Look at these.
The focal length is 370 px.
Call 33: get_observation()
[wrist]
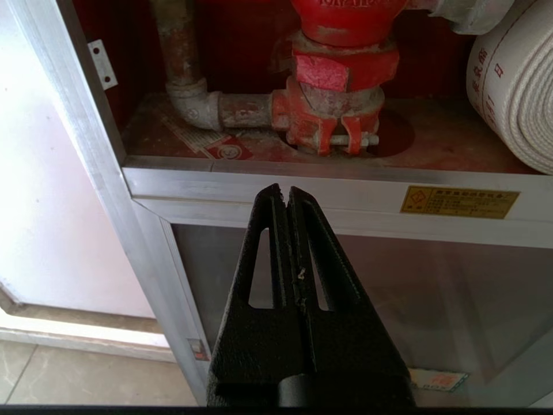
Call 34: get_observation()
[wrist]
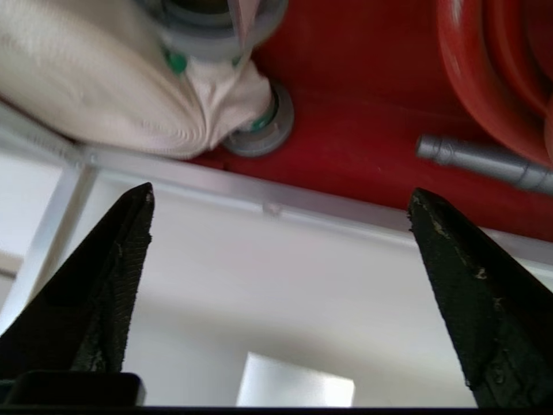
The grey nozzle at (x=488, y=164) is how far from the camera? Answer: 16.6 inches
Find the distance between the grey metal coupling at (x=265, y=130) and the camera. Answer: 18.5 inches
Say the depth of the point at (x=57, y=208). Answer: 16.9 inches
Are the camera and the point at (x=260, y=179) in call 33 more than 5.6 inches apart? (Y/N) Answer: Y
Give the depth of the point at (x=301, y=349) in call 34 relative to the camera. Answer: 15.9 inches
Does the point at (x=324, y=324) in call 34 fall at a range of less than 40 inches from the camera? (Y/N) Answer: Y
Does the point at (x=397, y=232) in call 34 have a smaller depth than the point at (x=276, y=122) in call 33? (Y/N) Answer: N
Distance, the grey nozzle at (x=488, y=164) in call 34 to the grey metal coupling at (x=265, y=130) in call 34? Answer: 10.1 inches
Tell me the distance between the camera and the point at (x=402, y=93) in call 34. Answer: 18.8 inches
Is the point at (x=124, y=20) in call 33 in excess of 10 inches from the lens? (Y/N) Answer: Y
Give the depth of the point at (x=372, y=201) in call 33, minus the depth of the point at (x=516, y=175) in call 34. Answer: -3.0 inches
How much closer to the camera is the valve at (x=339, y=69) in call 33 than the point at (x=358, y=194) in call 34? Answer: 7.5 inches
